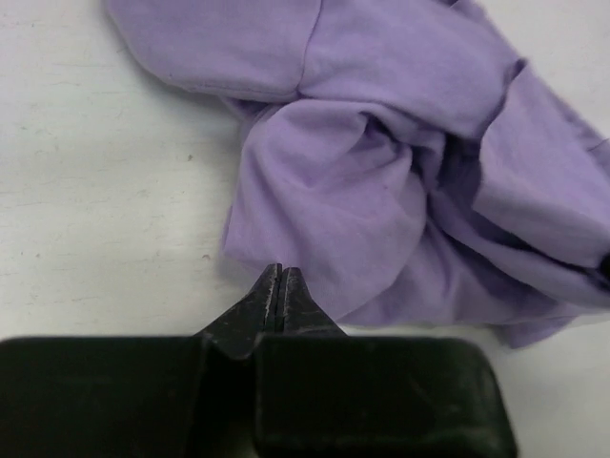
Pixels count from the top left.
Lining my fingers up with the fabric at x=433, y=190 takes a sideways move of eight centimetres right.
